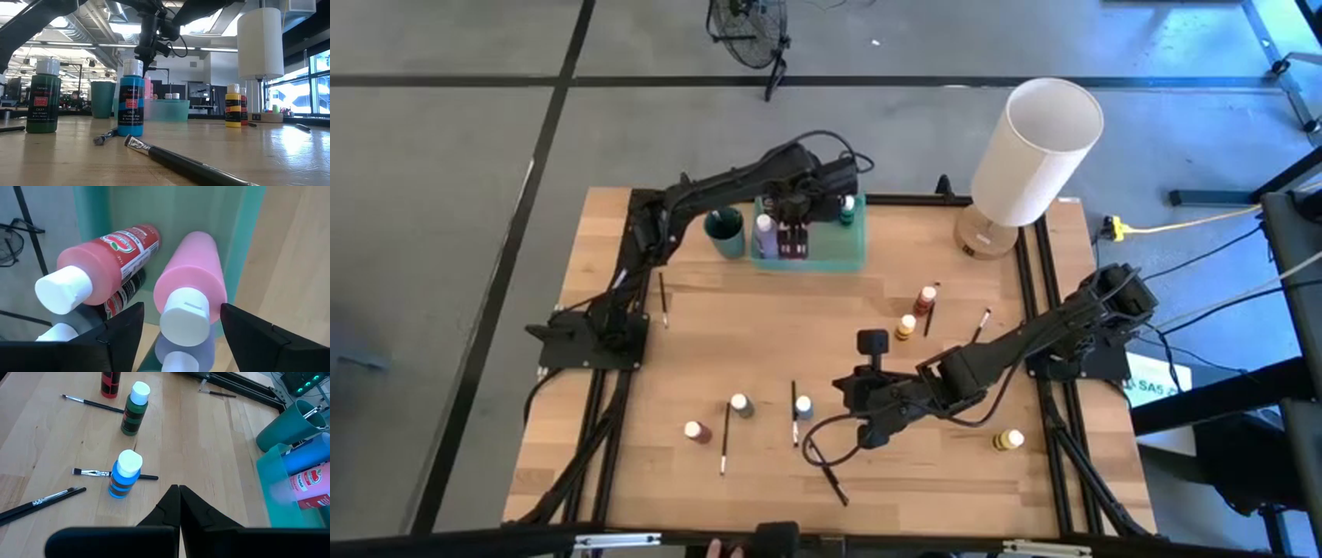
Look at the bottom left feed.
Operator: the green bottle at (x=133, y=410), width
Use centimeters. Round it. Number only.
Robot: 3
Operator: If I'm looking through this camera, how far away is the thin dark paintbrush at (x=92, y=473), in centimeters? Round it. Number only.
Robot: 26
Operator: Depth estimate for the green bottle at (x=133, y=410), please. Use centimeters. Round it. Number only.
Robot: 26
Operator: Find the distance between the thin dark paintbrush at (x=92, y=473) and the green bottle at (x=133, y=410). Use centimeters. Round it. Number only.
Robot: 12
